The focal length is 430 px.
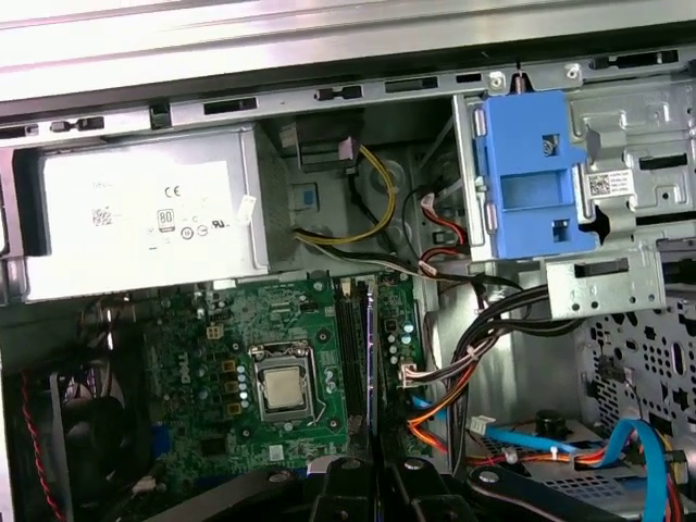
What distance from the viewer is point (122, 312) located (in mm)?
332

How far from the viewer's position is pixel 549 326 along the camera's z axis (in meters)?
0.268

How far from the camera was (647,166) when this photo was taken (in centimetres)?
22.0

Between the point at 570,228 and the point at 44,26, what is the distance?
282mm

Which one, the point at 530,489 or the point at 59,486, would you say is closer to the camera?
the point at 530,489

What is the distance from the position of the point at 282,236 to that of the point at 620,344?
0.271 metres

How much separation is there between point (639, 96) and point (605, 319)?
7.42 inches

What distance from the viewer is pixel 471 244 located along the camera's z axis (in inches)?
8.56

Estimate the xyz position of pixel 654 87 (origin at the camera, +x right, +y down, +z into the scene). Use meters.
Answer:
(0.159, -0.093, 0.221)

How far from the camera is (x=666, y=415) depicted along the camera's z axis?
29.0cm

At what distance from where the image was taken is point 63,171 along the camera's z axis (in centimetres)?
22.6

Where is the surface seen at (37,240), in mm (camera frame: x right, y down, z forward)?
(-164, -13, 225)

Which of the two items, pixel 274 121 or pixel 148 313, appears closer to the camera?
pixel 274 121

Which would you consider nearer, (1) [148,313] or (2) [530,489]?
(2) [530,489]

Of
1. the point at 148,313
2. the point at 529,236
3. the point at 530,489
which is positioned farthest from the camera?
the point at 148,313

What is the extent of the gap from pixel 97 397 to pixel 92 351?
3.0 centimetres

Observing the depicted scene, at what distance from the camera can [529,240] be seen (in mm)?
212

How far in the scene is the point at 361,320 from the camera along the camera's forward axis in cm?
36.4

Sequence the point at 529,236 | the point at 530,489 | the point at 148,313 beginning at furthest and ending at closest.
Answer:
the point at 148,313 → the point at 529,236 → the point at 530,489

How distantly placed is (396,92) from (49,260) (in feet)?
0.662

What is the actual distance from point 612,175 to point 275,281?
25.7 cm

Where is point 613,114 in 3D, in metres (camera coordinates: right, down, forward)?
(0.138, -0.078, 0.221)

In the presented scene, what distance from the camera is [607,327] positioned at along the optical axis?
1.128ft
